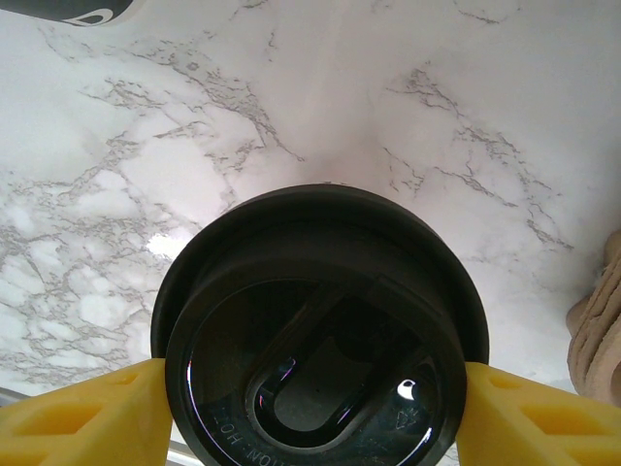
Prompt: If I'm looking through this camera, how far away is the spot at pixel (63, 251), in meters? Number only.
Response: 0.226

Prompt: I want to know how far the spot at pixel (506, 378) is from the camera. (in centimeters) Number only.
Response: 8.1

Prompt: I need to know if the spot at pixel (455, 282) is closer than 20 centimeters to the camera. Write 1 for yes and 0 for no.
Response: 1

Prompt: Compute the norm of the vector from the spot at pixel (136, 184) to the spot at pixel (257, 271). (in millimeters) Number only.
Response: 161

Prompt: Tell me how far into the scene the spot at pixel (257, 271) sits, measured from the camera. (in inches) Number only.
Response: 3.1

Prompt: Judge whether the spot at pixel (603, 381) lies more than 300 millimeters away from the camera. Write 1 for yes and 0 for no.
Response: 0

